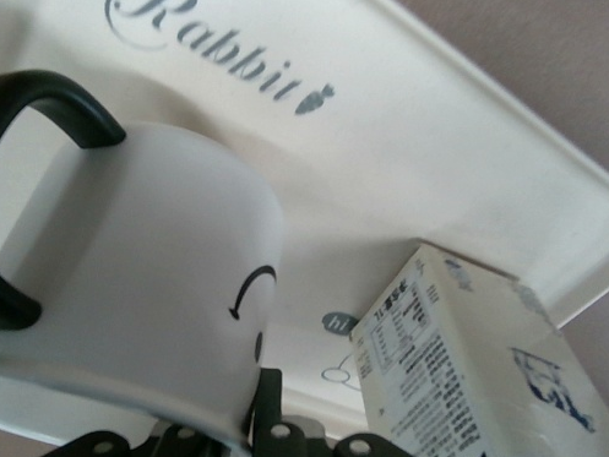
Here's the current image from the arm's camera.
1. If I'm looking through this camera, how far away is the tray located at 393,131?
It's 19.6 centimeters away.
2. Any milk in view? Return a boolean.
true
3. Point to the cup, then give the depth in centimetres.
101,289, 10.7 centimeters
